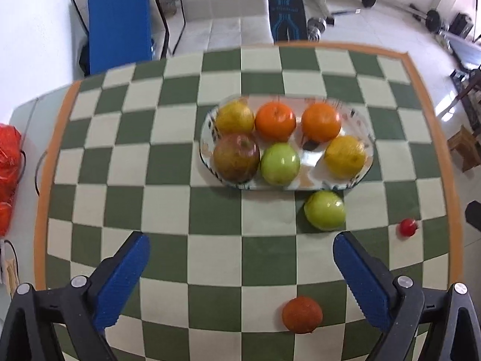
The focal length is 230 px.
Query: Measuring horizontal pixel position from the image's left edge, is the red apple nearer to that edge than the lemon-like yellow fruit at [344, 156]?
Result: yes
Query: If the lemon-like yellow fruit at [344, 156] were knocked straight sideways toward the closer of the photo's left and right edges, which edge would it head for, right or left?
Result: right
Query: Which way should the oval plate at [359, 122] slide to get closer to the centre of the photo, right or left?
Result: left
